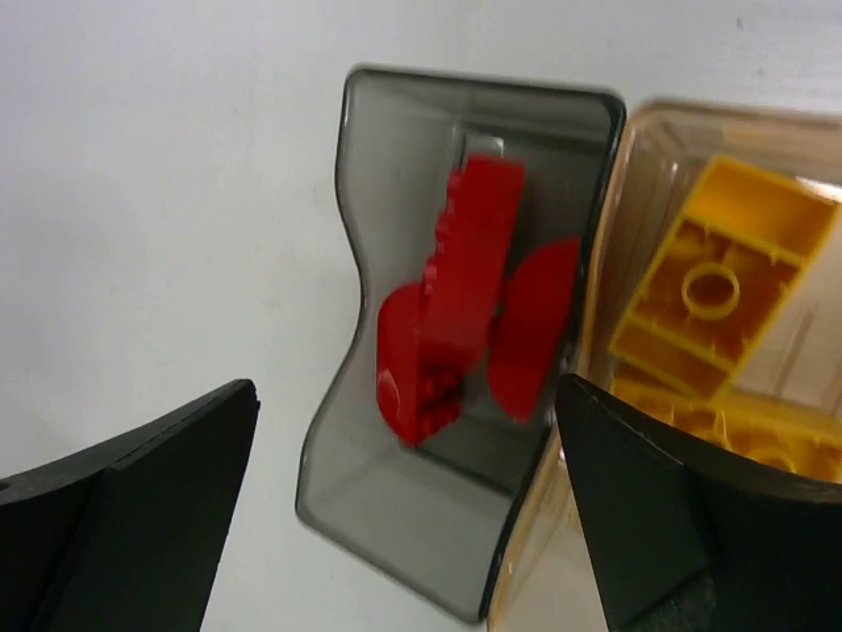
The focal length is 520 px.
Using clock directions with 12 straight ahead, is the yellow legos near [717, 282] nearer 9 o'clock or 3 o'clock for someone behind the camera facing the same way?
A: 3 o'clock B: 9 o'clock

A

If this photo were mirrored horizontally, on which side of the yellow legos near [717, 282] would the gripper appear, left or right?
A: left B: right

B

